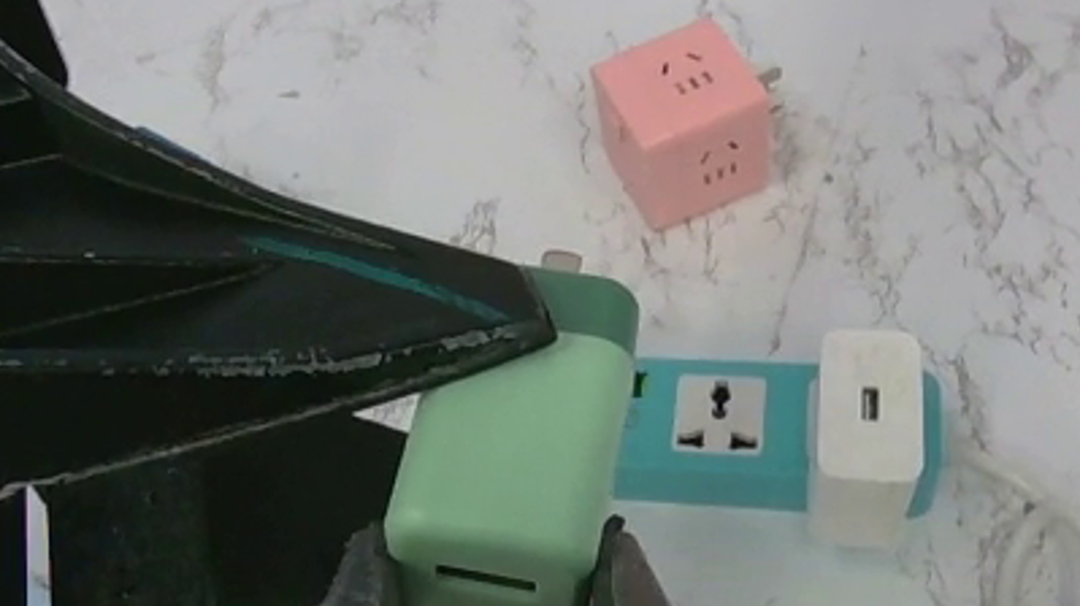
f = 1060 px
Numbering the items starting from the image's right edge, which gets number 1, the green plug or the teal power strip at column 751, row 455?
(a) the teal power strip (b) the green plug
Answer: (a) the teal power strip
Consider two claims. First: the green plug is farther from the lens than the teal power strip. Second: the teal power strip is farther from the lens than the green plug. Which one is wrong, the first claim or the second claim?
(a) the second claim (b) the first claim
Answer: (b) the first claim
Would sliding the white charger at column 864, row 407 leftward in the image start closing the horizontal gap to the green plug?
(a) yes (b) no
Answer: (a) yes
In a re-render with exponential distance fog, which would show stronger contrast, the white charger or the green plug?
(a) the white charger (b) the green plug
Answer: (b) the green plug
